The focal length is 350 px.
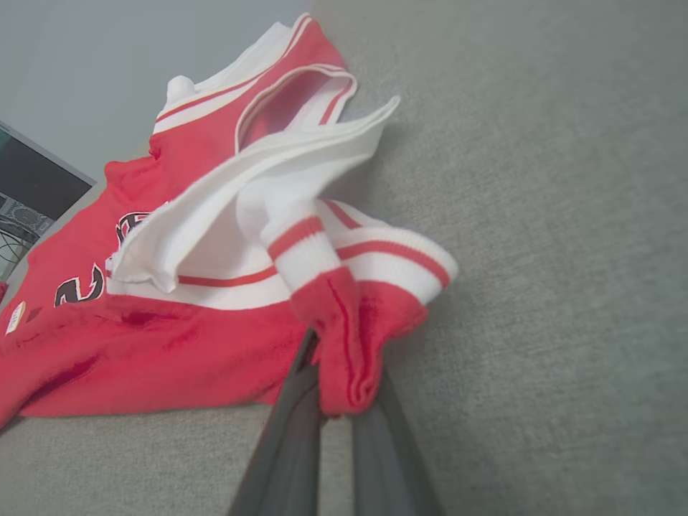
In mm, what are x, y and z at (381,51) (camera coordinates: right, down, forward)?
(20, -111, 190)

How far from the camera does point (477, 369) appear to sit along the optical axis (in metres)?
0.096

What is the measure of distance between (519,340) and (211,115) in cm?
21.9

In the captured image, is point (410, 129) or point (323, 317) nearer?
point (323, 317)

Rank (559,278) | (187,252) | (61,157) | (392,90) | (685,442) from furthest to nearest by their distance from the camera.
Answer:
(61,157) → (392,90) → (187,252) → (559,278) → (685,442)

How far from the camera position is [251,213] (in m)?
0.120

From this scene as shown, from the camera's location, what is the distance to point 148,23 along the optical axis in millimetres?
571

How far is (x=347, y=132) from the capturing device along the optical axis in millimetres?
131

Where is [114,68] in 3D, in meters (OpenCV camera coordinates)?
(-0.421, -0.348, 0.627)

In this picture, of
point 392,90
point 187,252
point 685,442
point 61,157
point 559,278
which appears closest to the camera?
point 685,442

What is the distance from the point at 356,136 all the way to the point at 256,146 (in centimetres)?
3.7

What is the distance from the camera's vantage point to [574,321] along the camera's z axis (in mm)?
89

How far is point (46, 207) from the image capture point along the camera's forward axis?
113.1cm

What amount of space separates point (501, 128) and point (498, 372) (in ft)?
0.268

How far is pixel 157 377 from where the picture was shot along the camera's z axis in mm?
152

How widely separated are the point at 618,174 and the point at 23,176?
150.4cm

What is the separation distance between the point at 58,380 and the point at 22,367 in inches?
2.34

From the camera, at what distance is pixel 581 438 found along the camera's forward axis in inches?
3.13

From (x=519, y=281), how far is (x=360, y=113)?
0.362 ft

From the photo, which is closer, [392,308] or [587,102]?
[392,308]

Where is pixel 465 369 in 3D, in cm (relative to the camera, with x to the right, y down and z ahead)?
(3.3, 3.0, 9.7)

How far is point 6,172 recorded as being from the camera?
1.048m

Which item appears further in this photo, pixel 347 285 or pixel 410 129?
pixel 410 129
